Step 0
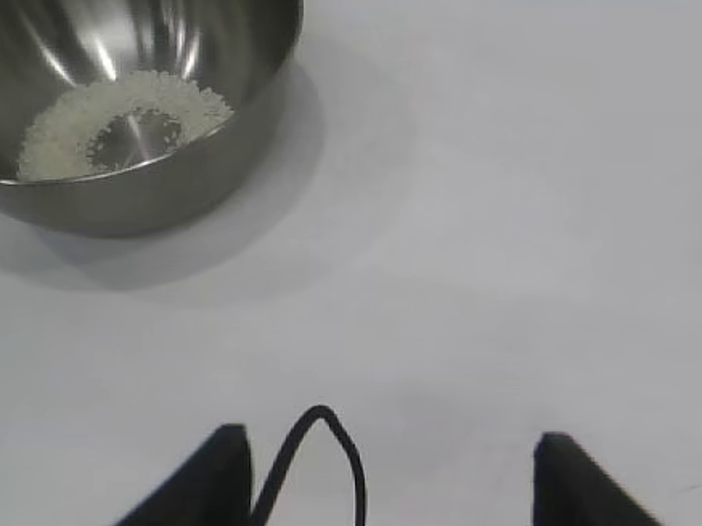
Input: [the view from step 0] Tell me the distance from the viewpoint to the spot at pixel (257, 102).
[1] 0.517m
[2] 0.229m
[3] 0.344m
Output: [3]
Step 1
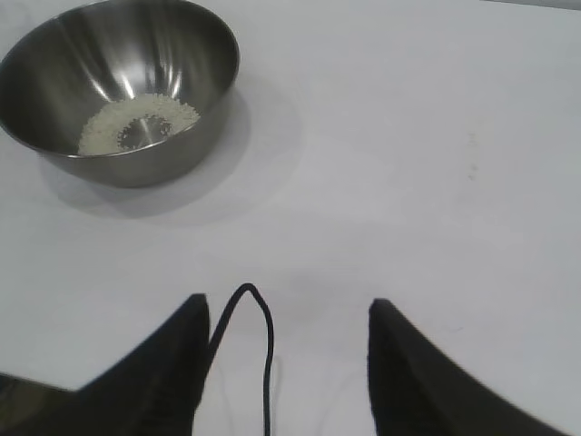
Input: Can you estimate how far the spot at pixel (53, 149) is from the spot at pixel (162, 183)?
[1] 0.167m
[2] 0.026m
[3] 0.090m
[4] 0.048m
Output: [3]
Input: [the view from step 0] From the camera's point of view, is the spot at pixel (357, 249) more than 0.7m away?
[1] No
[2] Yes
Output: [1]
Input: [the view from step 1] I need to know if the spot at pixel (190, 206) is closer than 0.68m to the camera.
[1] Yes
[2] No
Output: [1]
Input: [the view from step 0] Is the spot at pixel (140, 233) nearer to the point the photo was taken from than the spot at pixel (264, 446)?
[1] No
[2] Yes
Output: [1]
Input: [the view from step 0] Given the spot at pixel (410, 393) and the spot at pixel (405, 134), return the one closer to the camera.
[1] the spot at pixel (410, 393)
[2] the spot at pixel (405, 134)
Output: [1]
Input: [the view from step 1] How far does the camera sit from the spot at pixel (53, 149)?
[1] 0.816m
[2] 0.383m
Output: [2]
